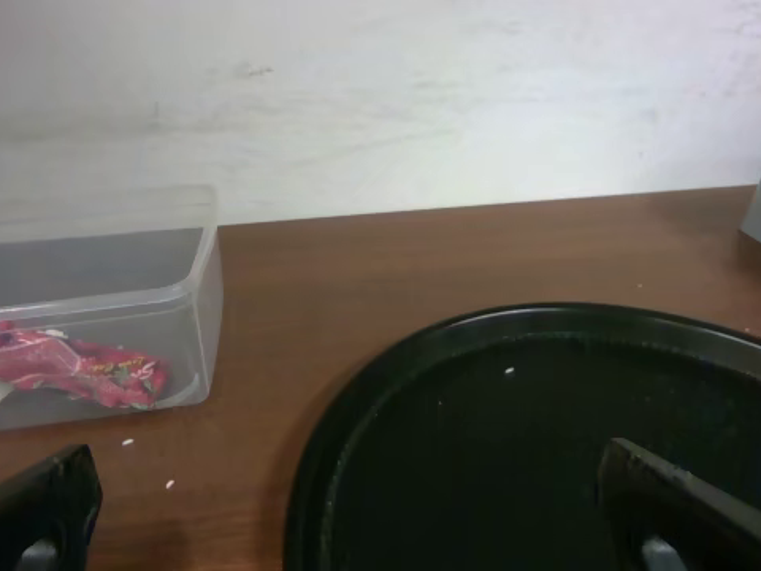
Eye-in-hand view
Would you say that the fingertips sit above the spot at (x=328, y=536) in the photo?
Yes.
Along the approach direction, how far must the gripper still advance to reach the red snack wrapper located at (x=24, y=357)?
7.1in.
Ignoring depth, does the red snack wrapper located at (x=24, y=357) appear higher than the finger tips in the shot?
Yes.
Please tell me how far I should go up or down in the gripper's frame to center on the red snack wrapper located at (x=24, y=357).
The gripper should go 3.9in down.
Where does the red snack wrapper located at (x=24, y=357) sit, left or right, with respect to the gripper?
That's left.
